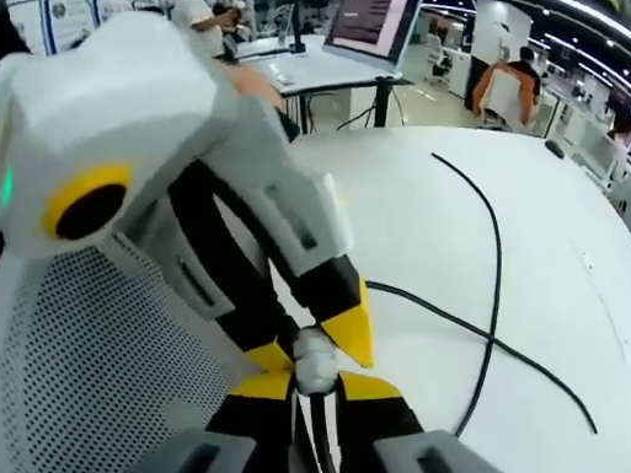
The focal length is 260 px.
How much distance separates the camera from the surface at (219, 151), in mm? 78 mm
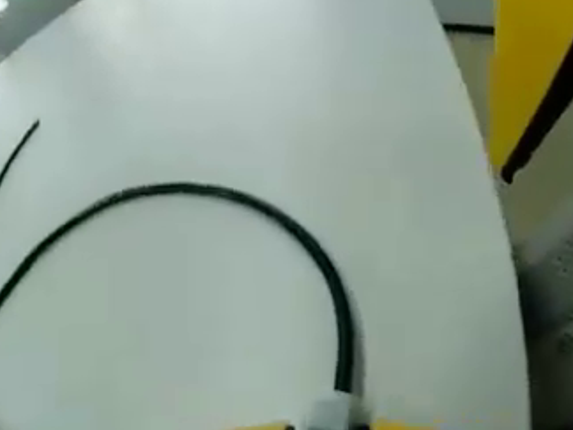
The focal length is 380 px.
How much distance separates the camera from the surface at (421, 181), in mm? 194 mm
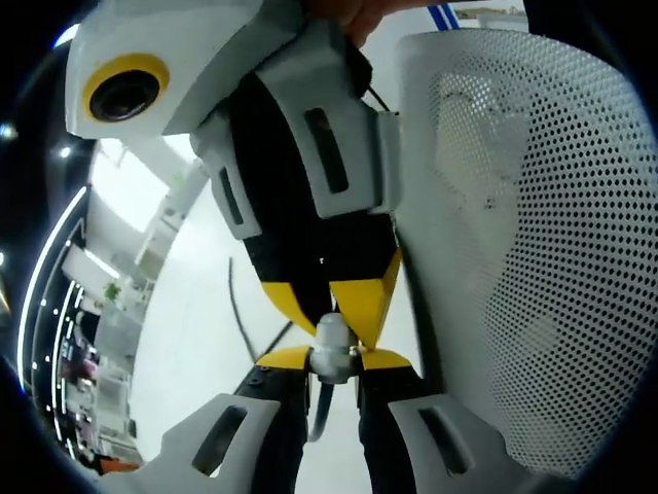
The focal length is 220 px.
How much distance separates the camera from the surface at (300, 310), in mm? 99 mm
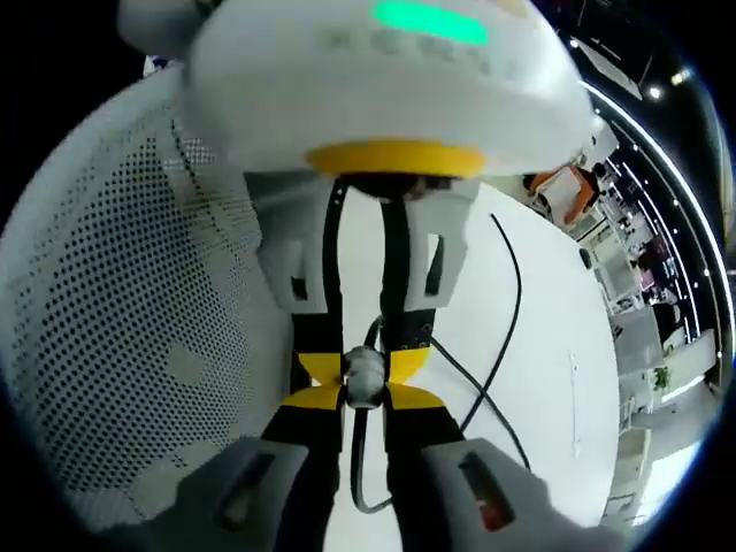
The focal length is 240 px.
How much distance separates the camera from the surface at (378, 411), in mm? 232 mm
